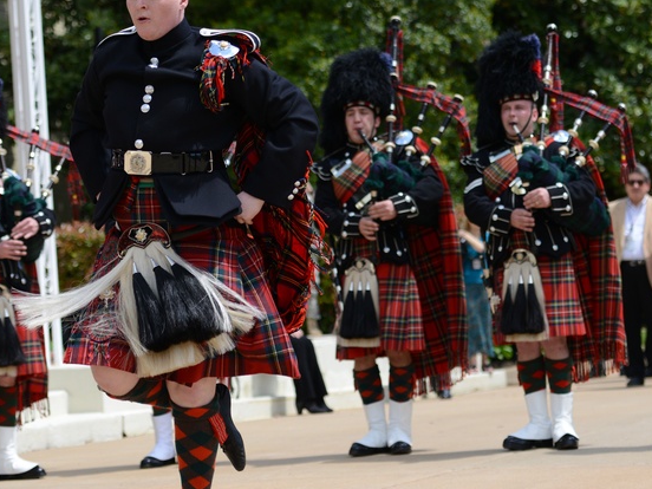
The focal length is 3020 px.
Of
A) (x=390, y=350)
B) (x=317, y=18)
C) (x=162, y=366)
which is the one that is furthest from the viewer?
(x=317, y=18)

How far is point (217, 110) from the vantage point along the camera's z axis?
9402mm

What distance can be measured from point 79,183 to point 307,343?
18.2ft

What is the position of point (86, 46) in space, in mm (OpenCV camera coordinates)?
(-2975, -2461, 37590)

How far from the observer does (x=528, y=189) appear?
15.4 m

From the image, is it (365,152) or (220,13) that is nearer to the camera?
(365,152)

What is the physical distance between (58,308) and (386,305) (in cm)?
661

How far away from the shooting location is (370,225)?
15.8 meters

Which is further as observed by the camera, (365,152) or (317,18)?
(317,18)

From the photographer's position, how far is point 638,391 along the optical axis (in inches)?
973

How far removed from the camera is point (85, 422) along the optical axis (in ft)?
67.0

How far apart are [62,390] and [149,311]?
12.5 m

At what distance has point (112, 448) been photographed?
19.6 meters

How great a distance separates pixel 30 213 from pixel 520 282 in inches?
112

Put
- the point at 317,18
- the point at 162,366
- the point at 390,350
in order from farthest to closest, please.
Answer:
the point at 317,18 > the point at 390,350 > the point at 162,366

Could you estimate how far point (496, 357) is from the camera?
31436 mm

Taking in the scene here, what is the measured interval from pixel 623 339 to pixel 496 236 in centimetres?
86

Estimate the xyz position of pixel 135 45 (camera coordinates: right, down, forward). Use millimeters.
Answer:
(-612, -638, 9692)

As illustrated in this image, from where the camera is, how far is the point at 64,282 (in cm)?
2826

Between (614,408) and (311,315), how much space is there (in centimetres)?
679

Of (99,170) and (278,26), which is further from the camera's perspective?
(278,26)

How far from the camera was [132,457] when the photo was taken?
59.1 feet

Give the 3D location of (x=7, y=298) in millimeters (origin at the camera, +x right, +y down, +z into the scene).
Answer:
(-1687, 285, 16045)
